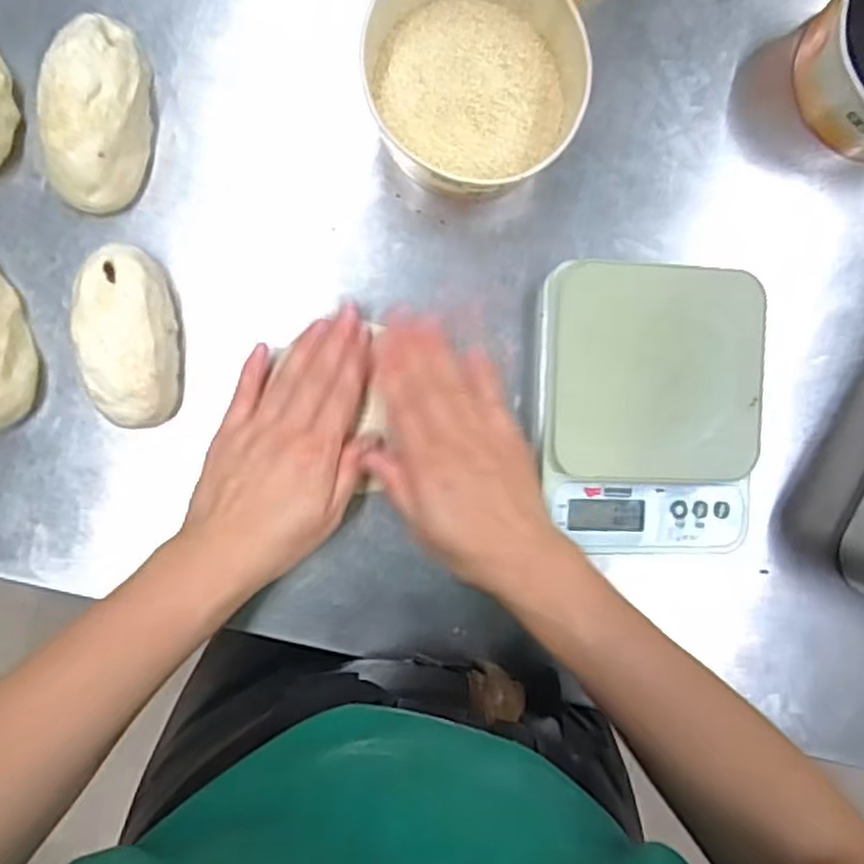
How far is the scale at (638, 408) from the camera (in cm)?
47.9
